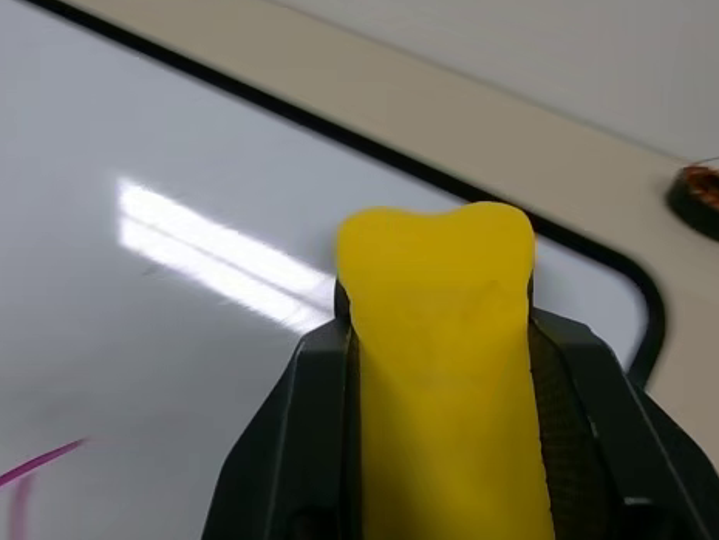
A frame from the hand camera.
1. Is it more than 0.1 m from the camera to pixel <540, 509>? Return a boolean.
False
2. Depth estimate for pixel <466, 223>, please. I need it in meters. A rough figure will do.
~0.11 m
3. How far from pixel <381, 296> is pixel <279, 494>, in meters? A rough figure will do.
~0.04 m
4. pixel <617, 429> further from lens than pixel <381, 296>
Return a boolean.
False
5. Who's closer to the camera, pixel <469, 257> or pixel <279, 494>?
Pixel <279, 494>
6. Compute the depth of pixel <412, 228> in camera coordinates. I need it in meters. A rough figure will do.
~0.11 m
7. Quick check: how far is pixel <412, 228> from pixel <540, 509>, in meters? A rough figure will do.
~0.05 m
